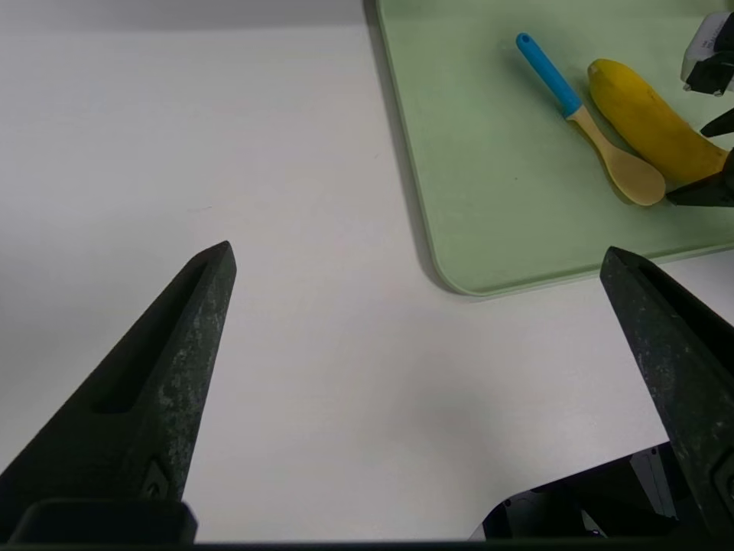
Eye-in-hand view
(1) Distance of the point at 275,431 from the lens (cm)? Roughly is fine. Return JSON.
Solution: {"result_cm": 31}
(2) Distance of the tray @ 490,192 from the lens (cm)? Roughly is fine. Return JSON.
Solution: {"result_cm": 38}
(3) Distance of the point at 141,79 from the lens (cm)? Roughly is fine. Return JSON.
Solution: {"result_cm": 34}
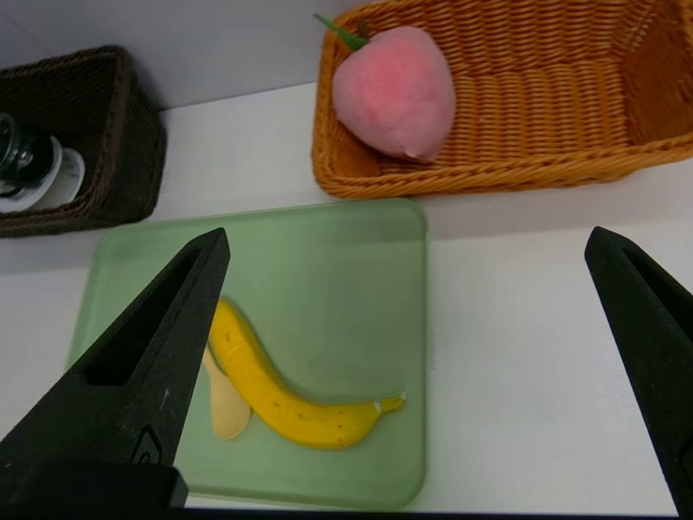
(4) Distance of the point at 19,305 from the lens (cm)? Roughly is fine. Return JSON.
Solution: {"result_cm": 57}
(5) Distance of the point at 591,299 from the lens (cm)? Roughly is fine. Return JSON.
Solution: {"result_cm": 37}
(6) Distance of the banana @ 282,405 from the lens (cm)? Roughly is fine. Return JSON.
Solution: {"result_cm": 38}
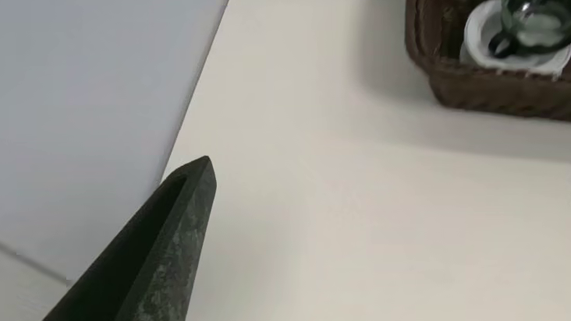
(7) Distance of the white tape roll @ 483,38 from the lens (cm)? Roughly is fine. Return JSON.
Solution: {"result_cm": 48}
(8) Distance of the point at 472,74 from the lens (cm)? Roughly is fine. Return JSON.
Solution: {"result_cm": 40}
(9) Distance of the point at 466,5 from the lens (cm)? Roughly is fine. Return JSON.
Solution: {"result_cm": 54}
